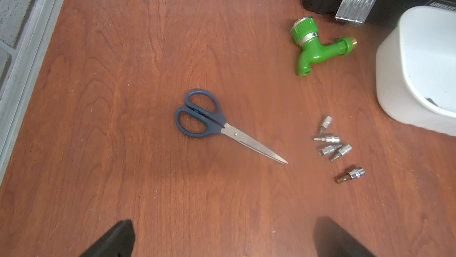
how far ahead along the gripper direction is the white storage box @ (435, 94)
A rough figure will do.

22 cm

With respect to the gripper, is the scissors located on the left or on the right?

Left

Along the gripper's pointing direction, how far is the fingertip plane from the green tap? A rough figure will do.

25 cm

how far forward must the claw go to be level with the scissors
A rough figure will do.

18 cm

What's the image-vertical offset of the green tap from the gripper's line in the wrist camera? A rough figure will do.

3 cm up

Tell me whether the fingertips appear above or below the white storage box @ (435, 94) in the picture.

Below

